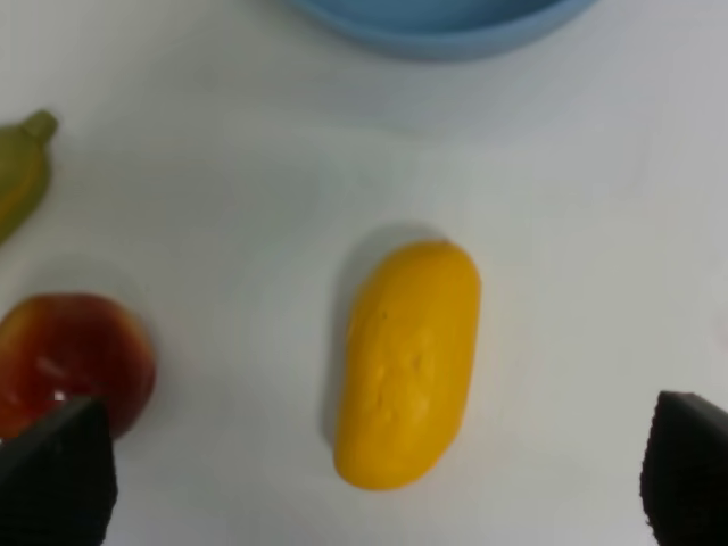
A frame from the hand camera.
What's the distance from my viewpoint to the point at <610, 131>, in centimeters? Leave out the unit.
33.0
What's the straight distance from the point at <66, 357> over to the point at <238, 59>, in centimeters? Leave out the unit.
17.4
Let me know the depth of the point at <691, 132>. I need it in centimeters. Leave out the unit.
32.4
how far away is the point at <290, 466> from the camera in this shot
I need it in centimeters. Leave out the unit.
33.6
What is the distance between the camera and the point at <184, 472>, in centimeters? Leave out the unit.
34.4
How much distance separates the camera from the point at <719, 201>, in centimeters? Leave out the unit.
31.9
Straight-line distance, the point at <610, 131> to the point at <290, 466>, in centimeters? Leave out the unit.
22.3
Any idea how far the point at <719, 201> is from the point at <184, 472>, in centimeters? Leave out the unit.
28.6
